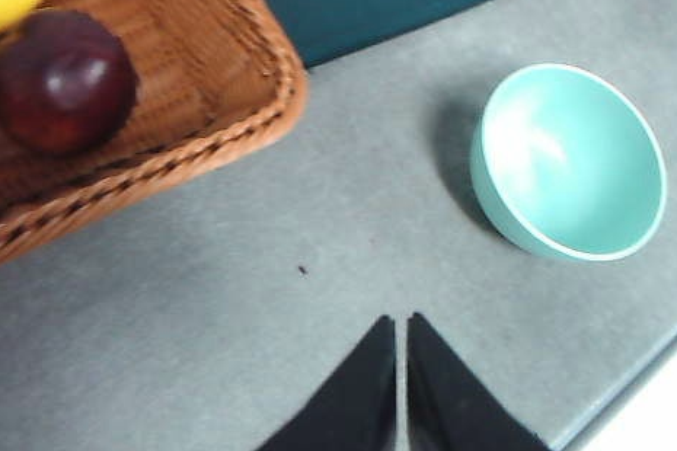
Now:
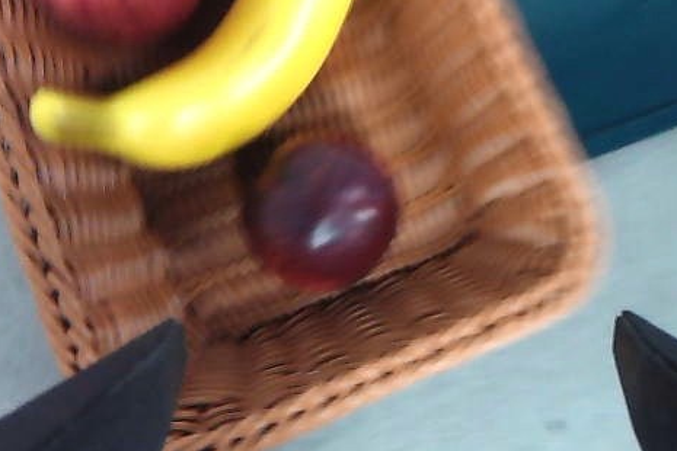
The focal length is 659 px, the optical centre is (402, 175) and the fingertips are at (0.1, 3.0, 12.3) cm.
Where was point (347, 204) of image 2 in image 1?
[80, 52]
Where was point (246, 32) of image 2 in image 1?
out of view
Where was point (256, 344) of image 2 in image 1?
[10, 209]
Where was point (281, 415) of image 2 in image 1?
[29, 221]
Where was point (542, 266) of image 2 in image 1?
[263, 103]
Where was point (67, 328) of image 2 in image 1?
out of view
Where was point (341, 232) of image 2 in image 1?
[76, 74]
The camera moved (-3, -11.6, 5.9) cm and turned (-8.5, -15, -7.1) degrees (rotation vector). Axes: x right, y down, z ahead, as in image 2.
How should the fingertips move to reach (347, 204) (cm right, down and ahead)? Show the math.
Same point in image 1: (80, 52)
Lens distortion: small
Without the rotation = (80, 52) rotated by (8.5, 15, 7.1) degrees = (287, -65)
Parallax in y = -65 − 204 = -269 px
Pixels from centre = -65 − 175 = -240 px
Depth = (focal length × move down − pixels from centre × move ahead) / parallax = (659 × (-11.6) − (-240) × 5.9) / (-269) = (-7644.4 − (-1416)) / (-269) = -6228.4 / (-269) = 23.2 cm
Right of the camera = (x − centre x) × depth / focal length = (347 − 402) × 23.2 / 659 = -1.9 cm
Down from the camera = (y − centre y) × depth / focal length = (204 − 175) × 23.2 / 659 = 1.0 cm
From the fingertips = (right, down, depth) − fingertips = (-1.9, 1.0, 23.2) − (0.1, 3.0, 12.3) = (-2.0, -2.0, 10.9) cm
Between the fingers? no
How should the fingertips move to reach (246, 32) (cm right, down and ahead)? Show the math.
Same point in image 1: out of view, so can't triangulate
Depth by eye ≈ 25.9 cm
Right of the camera = (x − centre x) × depth / focal length = (246 − 402) × 25.9 / 659 = -6.1 cm
Down from the camera = (y − centre y) × depth / focal length = (32 − 175) × 25.9 / 659 = -5.6 cm
From the fingertips = (right, down, depth) − fingertips = (-6.1, -5.6, 25.9) − (0.1, 3.0, 12.3) = (-6.2, -8.6, 13.6) cm
Between the fingers? no
